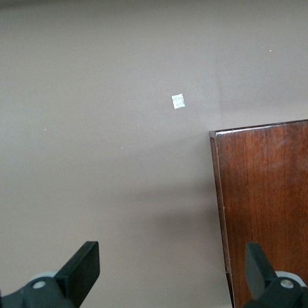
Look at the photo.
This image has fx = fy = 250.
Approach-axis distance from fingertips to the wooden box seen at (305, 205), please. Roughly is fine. 19 cm
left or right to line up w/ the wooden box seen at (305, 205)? Right
